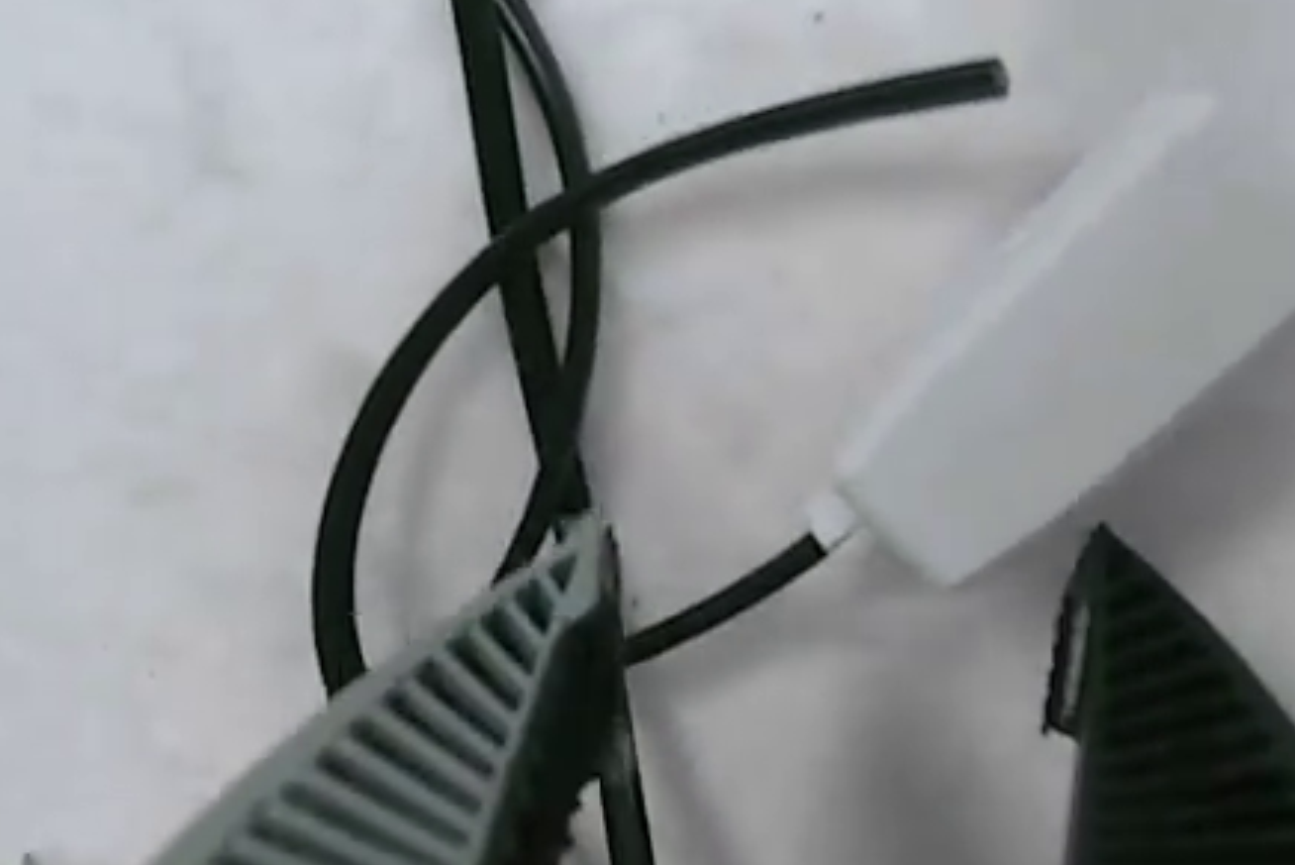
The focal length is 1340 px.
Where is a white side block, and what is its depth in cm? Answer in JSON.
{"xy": [1165, 257], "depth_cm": 12.2}
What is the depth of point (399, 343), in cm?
16.1
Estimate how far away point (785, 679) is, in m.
0.162
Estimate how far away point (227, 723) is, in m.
0.183
